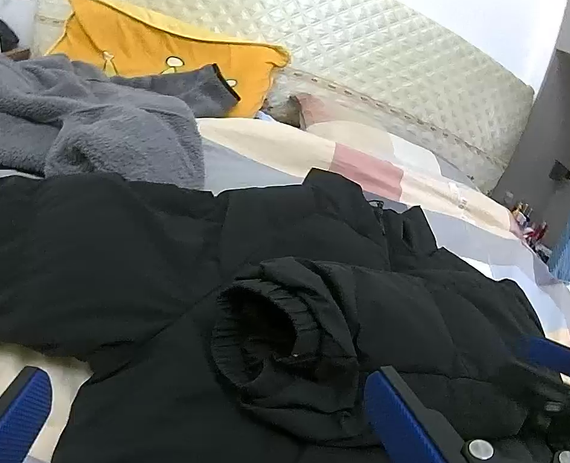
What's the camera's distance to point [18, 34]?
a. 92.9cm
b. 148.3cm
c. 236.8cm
a
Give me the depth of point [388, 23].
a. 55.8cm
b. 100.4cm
b
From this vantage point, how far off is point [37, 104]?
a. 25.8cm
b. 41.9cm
b
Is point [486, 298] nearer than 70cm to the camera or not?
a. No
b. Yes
b
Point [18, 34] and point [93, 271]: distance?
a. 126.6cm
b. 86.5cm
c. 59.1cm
a
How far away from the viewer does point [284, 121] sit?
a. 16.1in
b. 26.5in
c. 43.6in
c
